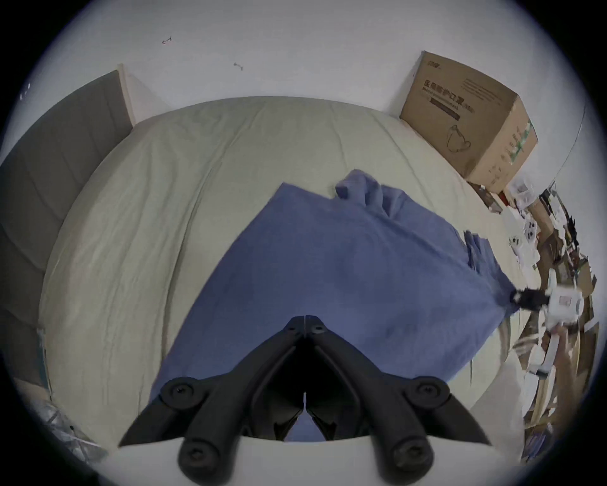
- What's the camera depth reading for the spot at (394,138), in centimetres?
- About 54.2 cm
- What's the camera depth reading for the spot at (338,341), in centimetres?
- About 7.8 cm
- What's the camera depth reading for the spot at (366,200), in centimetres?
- About 30.9 cm
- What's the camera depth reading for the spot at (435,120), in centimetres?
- About 59.0 cm
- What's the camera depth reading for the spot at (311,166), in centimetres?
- About 35.0 cm
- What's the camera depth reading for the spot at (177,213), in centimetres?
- About 25.0 cm
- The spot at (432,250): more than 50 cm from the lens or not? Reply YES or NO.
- NO
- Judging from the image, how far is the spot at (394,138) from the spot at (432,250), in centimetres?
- About 49.4 cm
